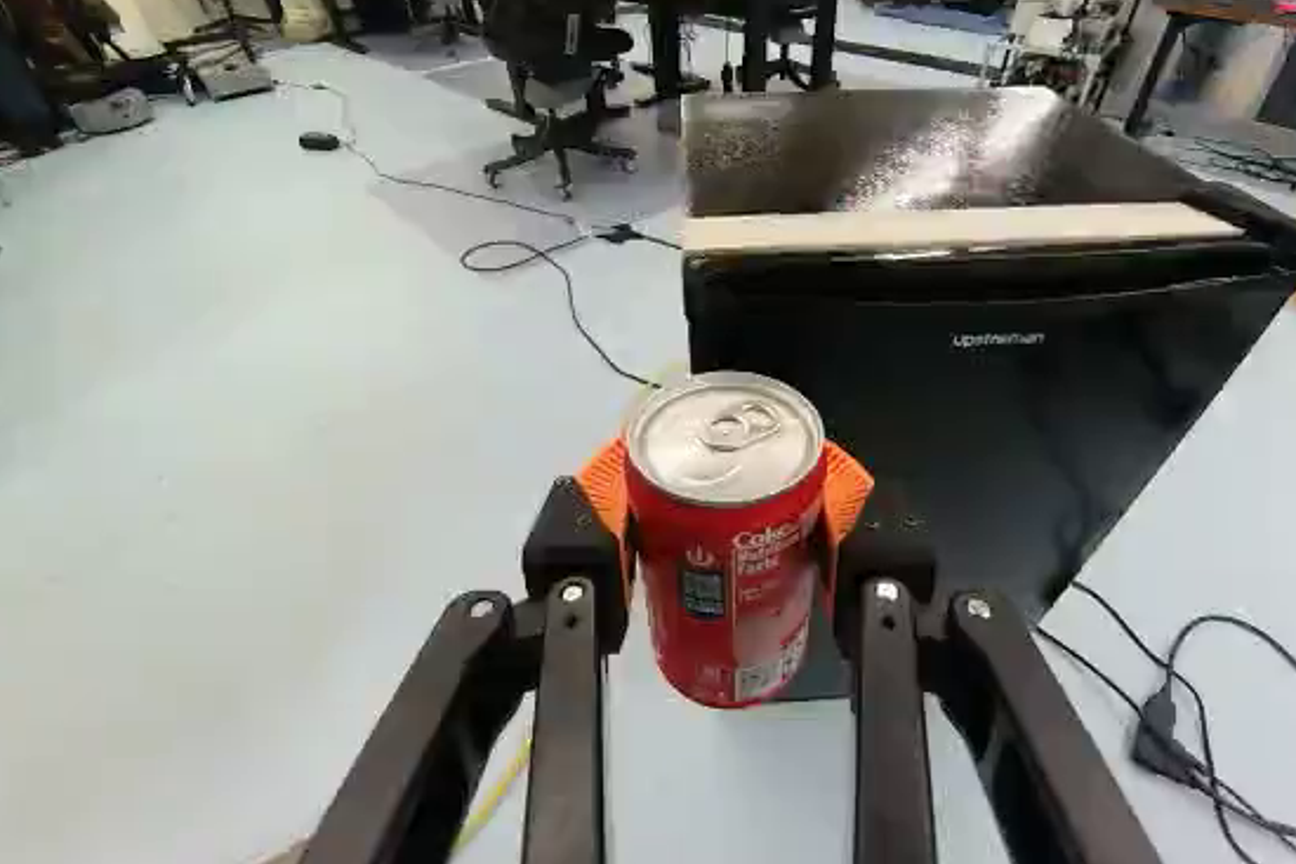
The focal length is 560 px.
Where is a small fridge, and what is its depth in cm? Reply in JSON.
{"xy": [1012, 302], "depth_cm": 41.2}
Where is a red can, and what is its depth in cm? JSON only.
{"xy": [729, 443], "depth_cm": 16.8}
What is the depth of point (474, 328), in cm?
163.3
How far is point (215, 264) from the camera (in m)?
1.901
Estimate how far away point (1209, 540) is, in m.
1.123
